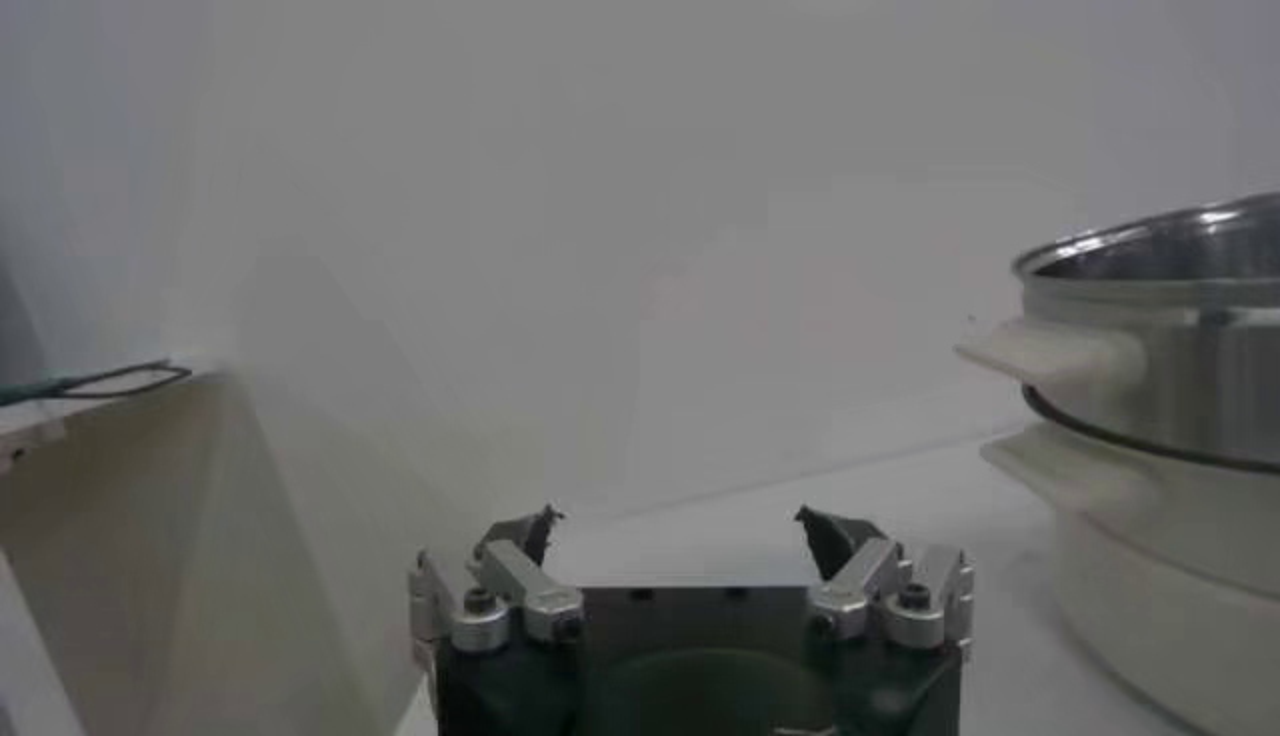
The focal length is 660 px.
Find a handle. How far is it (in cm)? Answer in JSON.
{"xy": [1051, 353], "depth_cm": 28.6}
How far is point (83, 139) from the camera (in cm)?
59.6
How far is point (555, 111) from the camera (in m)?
0.615
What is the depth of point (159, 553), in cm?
68.9
